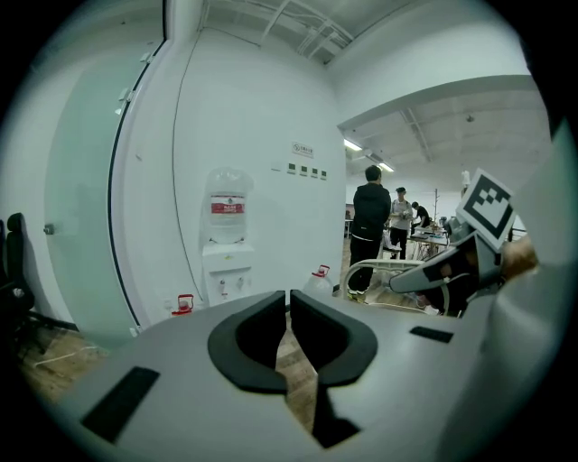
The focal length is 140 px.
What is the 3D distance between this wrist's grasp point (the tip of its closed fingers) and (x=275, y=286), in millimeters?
1171

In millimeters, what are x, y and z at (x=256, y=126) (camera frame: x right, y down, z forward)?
(-245, -786, 892)

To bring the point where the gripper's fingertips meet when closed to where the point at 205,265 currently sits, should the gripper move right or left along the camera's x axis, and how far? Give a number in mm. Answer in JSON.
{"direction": "left", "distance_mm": 433}

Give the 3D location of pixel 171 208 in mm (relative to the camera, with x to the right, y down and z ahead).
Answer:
(-725, -122, 684)

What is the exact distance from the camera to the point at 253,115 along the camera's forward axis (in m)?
0.861

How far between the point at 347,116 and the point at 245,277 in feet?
6.020

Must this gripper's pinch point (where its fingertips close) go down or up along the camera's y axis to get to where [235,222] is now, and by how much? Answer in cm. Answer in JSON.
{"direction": "up", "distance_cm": 8.7}

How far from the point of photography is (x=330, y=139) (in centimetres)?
128.3

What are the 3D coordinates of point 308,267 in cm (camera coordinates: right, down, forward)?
(19.8, 39.5, 134.0)

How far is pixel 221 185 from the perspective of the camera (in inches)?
25.67

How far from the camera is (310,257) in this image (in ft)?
4.376

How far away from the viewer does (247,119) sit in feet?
2.769

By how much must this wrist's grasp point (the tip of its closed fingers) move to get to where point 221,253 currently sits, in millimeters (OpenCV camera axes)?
(-355, 74, 549)

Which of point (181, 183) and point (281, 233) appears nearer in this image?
point (181, 183)

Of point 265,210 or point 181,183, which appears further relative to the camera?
point 265,210

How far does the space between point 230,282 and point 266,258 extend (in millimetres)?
420

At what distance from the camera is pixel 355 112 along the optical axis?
1094 mm

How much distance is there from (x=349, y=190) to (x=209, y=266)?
404.3 cm

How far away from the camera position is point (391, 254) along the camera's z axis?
6.830ft

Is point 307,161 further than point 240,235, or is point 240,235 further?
point 307,161

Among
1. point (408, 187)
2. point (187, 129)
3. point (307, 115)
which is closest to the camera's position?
point (187, 129)

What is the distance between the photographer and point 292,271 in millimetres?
1241

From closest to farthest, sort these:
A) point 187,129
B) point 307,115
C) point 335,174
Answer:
point 187,129, point 307,115, point 335,174

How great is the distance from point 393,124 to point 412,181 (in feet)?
8.255

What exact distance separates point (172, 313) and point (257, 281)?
66.3 cm

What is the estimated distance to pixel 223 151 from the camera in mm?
808

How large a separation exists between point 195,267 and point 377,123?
168.27 inches
